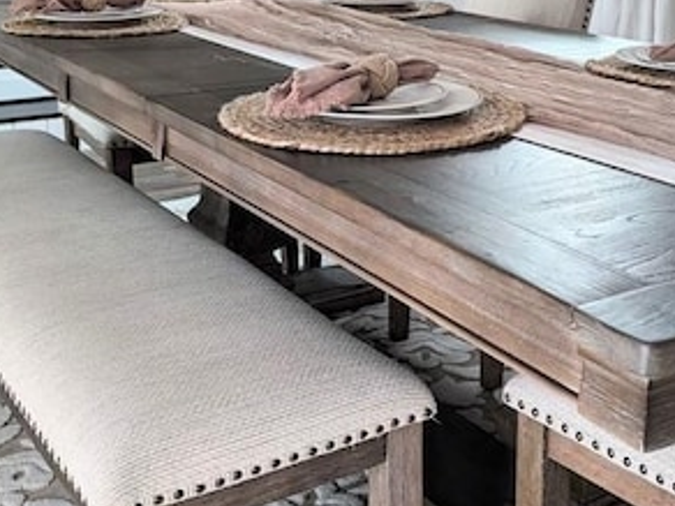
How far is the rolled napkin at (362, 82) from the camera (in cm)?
134.5
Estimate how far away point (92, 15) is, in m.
2.111
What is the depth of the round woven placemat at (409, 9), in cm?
246.5
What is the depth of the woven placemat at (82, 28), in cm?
206.6
